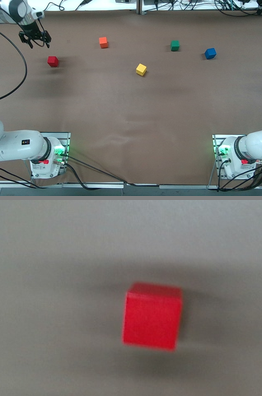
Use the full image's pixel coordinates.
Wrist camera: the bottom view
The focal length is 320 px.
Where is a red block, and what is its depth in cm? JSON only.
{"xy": [154, 316], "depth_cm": 27.8}
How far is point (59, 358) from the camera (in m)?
0.352
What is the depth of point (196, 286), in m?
0.316
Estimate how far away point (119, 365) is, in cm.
35.0
